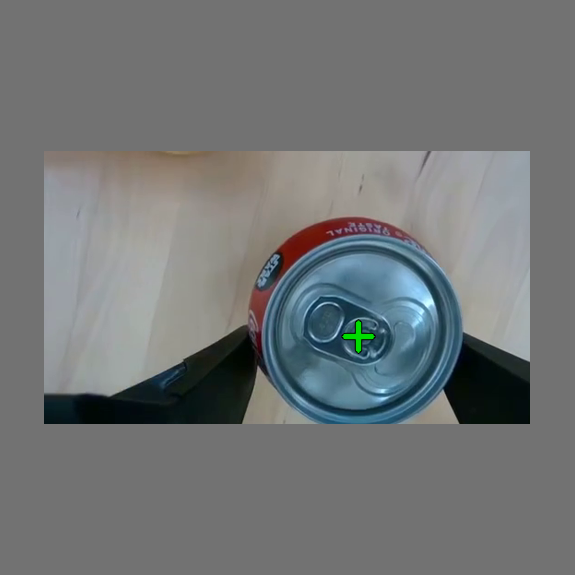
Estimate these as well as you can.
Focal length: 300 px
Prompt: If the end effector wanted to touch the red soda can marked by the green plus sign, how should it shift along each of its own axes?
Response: 0.004 m right, 0.013 m up, 0.020 m back.

